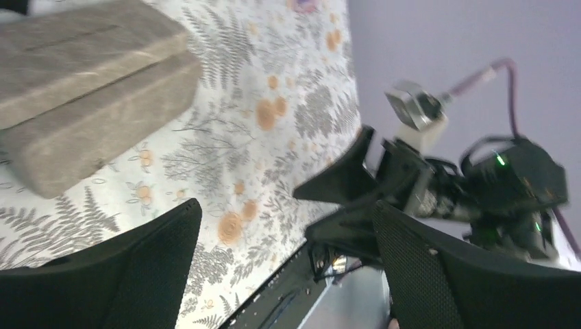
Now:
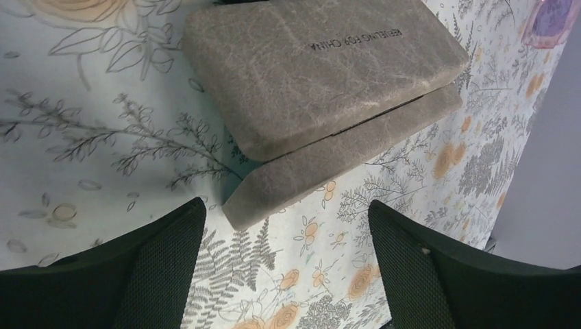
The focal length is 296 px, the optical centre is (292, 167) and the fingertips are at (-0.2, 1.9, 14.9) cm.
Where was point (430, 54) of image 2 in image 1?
[145, 34]
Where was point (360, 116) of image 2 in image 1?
[83, 84]
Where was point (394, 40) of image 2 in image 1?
[111, 31]
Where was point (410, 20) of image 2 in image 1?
[129, 16]
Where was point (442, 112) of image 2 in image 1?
[178, 70]
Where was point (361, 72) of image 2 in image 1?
[74, 56]
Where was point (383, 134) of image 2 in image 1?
[119, 93]
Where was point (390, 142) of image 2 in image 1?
[127, 97]
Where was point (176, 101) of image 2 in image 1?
out of view
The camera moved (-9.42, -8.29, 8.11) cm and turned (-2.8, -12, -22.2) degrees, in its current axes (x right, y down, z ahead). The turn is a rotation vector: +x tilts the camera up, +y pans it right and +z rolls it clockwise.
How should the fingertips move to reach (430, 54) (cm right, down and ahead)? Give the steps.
In image 1: (145, 34)
Lens distortion: small
Corrected for the turn = (145, 34) rotated by (2.8, 12, 22.2) degrees = (272, -8)
Parallax in x = 272 - 430 = -158 px
Pixels from centre = 272 - 292 = -20 px
Depth = (focal length × move right - pixels from centre × move ahead) / parallax = (296 × (-9.42) - (-20) × 8.11) / (-158) = (-2788.32 - (-162.2)) / (-158) = -2626.12 / (-158) = 16.6 cm
Right of the camera ≈ 7.9 cm
Down from the camera ≈ -6.4 cm
Offset = (right, down, depth) - fingertips = (7.9, -6.4, 16.6) - (-0.2, 1.9, 14.9) = (8.1, -8.3, 1.7) cm
Would closing now pinch that exact spot? no
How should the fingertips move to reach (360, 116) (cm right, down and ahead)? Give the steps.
In image 1: (83, 84)
Lens distortion: small
Corrected for the turn = (83, 84) rotated by (2.8, 12, 22.2) degrees = (204, 22)
Parallax in x = 204 - 360 = -156 px
Pixels from centre = 204 - 292 = -88 px
Depth = (focal length × move right - pixels from centre × move ahead) / parallax = (296 × (-9.42) - (-88) × 8.11) / (-156) = (-2788.32 - (-713.68)) / (-156) = -2074.64 / (-156) = 13.3 cm
Right of the camera = (x - centre x) × depth / focal length = (360 - 292) × 13.3 / 296 = 3.1 cm
Down from the camera = (y - centre y) × depth / focal length = (116 - 167) × 13.3 / 296 = -2.3 cm
Offset = (right, down, depth) - fingertips = (3.1, -2.3, 13.3) - (-0.2, 1.9, 14.9) = (3.3, -4.2, -1.6) cm
Would closing now pinch that exact spot? no
